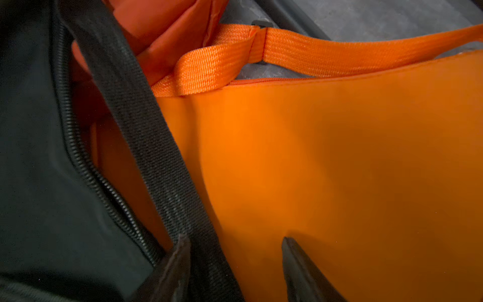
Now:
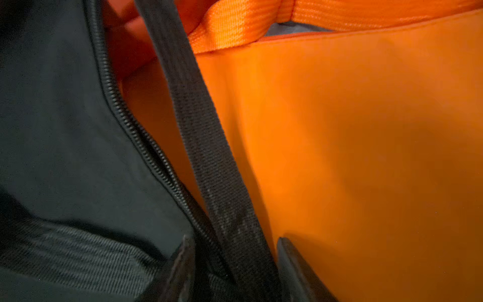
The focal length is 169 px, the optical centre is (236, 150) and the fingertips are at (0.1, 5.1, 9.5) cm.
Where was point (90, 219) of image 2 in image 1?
[50, 269]
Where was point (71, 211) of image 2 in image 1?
[30, 263]
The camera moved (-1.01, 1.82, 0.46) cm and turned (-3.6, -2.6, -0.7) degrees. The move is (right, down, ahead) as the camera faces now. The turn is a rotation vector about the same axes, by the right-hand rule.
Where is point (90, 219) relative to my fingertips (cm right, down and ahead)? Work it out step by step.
In image 1: (50, 269)
Lens distortion: small, but non-square pixels can throw off triangulation
Depth ≈ 9.5 cm
Right of the camera ≈ -8.3 cm
Down from the camera ≈ 3.7 cm
From the fingertips = (right, down, depth) − fingertips = (-8.3, 3.7, 9.5) − (0.1, 5.1, 9.5) = (-8.4, -1.4, 0.0) cm
Between the fingers? no
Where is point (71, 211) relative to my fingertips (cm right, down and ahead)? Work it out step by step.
In image 1: (30, 263)
Lens distortion: small, but non-square pixels can throw off triangulation
Depth ≈ 9.5 cm
Right of the camera ≈ -9.4 cm
Down from the camera ≈ 3.2 cm
From the fingertips = (right, down, depth) − fingertips = (-9.4, 3.2, 9.5) − (0.1, 5.1, 9.5) = (-9.5, -1.9, 0.0) cm
Between the fingers? no
